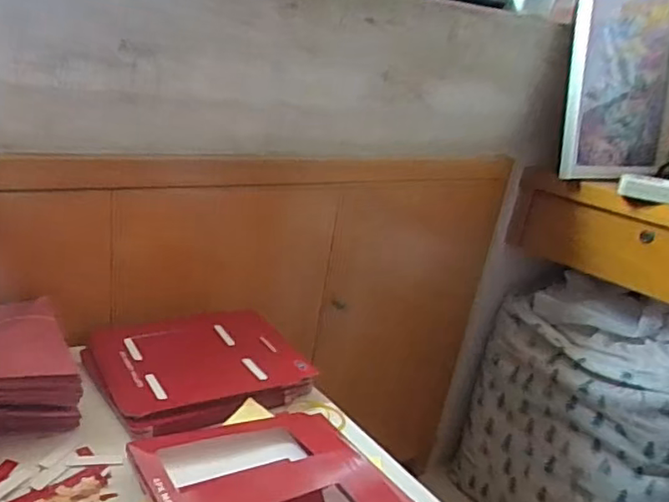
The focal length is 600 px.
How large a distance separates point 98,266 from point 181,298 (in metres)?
0.252

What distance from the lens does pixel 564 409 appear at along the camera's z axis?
1.295 meters

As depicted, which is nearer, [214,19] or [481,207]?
[214,19]

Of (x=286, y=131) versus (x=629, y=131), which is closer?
(x=286, y=131)

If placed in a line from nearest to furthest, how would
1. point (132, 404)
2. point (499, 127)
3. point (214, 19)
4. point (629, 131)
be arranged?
point (132, 404), point (214, 19), point (499, 127), point (629, 131)

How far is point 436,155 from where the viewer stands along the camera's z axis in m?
1.227

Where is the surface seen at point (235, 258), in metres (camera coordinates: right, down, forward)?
(-0.182, 0.019, 1.060)

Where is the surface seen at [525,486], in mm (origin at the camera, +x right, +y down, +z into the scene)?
(418, 534, 1349)

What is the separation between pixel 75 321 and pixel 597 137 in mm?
1201

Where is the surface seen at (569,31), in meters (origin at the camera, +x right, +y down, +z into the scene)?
(0.414, -0.387, 1.245)

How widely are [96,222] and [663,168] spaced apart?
3.741 ft

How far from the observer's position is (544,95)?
128.9cm

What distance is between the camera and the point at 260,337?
846mm

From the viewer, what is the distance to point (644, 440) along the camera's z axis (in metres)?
1.188

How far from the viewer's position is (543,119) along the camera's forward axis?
4.283 ft

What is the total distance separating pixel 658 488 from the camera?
1217 millimetres

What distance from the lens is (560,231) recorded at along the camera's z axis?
1.339 meters

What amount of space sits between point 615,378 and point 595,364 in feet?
0.141

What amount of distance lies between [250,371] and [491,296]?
821mm

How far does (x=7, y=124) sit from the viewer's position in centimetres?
71.1

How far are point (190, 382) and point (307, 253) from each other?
41.7 centimetres

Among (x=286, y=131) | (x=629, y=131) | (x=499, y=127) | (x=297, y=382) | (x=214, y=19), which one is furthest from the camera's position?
(x=629, y=131)

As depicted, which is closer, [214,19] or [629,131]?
[214,19]
